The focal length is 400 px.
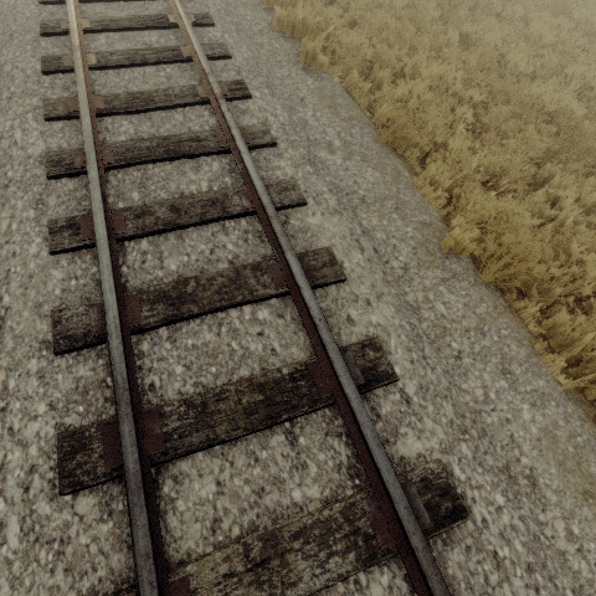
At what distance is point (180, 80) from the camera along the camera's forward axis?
5.04 meters

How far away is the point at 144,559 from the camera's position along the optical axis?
91.0 inches

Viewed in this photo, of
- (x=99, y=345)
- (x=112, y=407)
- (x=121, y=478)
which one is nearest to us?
(x=121, y=478)

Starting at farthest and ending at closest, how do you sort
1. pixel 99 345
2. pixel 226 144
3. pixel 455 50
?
pixel 455 50, pixel 226 144, pixel 99 345

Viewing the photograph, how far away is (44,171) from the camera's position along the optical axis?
154 inches

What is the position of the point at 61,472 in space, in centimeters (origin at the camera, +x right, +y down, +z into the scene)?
(-154, 112, 260)

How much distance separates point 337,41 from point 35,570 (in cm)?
832

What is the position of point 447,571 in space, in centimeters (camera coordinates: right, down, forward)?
(93, 171, 272)

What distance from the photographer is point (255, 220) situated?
3968mm

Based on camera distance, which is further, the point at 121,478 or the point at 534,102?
the point at 534,102

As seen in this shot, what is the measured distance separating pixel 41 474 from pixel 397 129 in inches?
204

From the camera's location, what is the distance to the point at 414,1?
26.4 ft

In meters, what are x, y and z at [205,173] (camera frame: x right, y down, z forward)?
(-1.02, -1.38, 4.22)

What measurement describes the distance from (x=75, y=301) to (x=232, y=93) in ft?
10.9

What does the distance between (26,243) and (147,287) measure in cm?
126

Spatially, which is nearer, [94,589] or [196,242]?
[94,589]

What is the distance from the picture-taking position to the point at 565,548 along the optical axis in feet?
9.99

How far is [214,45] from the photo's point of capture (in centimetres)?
549

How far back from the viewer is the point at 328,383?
124 inches

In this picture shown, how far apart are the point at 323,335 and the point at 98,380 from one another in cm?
174

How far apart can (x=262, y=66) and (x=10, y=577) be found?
6132 mm

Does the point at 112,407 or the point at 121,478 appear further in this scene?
the point at 112,407

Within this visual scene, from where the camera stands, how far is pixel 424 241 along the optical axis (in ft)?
14.3
